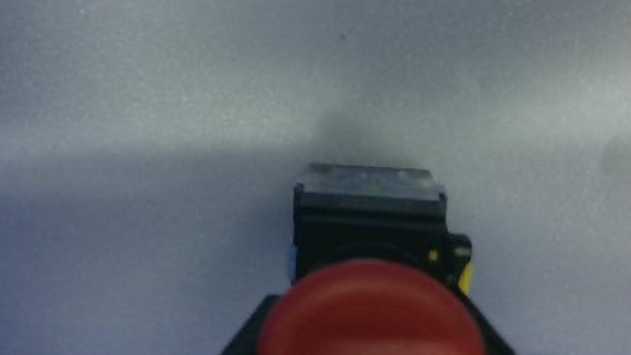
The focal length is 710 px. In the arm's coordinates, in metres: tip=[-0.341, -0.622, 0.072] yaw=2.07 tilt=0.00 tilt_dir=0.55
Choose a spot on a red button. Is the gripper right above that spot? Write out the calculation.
Red button: at (373, 354)
Going straight down, the gripper lands at: (359, 326)
Error right in the image ≈ 0.000 m
Error up in the image ≈ 0.014 m, after correcting for the viewing angle (in raw pixels, the point is below the landing spot)
Image right, in the arm's axes = (cos(yaw), sin(yaw)) = (cos(2.07), sin(2.07)) = (-0.479, 0.878)
Image up, in the arm's axes = (-sin(yaw), cos(yaw)) = (-0.878, -0.479)
Move = error right × image right + error up × image up = 0.000 × (-0.479, 0.878) + 0.014 × (-0.878, -0.479) = (-0.012, -0.007) m
New position = tip + move = (-0.341, -0.622) + (-0.012, -0.007) = (-0.353, -0.629) m
Distance to move = √((-0.012)² + (-0.007)²) = 0.014 m
Lined up (within 0.02 m)? 0.014 < 0.02, so yes
